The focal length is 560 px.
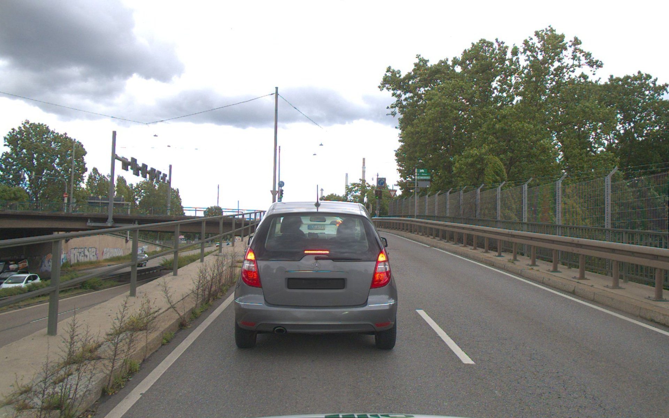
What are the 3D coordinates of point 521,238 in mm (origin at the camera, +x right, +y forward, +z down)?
(4835, 15031, 823)

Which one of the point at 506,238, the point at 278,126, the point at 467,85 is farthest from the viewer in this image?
the point at 278,126

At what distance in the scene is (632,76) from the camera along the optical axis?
57997 millimetres

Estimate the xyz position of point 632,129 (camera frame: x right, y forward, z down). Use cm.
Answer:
(3126, 6013, -773)

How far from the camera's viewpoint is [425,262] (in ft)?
52.3

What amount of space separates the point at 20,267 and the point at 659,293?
59081 mm

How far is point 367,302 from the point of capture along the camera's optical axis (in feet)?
18.7

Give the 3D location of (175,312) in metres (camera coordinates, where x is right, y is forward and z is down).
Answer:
(-2.15, 7.36, 1.33)

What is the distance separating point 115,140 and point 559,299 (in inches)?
2056

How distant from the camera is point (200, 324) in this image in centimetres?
728

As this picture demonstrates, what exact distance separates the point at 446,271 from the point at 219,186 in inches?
1758

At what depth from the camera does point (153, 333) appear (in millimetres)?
5687

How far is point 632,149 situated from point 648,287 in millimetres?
55903

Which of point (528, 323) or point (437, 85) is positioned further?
point (437, 85)

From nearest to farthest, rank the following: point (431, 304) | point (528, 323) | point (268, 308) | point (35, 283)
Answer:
point (268, 308)
point (528, 323)
point (431, 304)
point (35, 283)

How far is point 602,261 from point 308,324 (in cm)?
922

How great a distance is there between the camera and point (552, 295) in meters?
10.3

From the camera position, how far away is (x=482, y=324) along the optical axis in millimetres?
7666

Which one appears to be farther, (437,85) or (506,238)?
(437,85)

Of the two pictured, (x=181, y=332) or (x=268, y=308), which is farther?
(x=181, y=332)

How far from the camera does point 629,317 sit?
8324 millimetres

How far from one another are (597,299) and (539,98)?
2936cm

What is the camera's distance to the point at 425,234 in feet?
98.3
